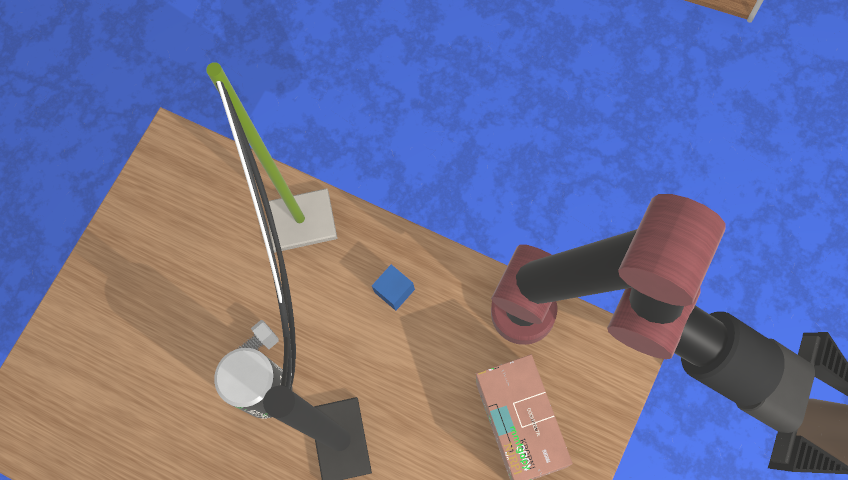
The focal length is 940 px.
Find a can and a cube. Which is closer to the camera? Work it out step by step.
Can: at (247, 380), depth ≈ 103.8 cm
Cube: at (393, 287), depth ≈ 114.8 cm
Comparison: 103.8 < 114.8
Closer to the camera: can
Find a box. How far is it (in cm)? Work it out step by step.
Position in the image: (522, 419)
Endpoints: (493, 430), (551, 410)
Size in pixels = sqrt((551 - 493)^2 + (430 - 410)^2) = 61 px
True size ≈ 6.8 cm
Depth = focal length * true size / size in pixels = 940 * 6.8 / 61 = 104.8 cm
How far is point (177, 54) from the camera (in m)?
2.19
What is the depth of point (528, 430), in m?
1.05
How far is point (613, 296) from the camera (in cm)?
196.4
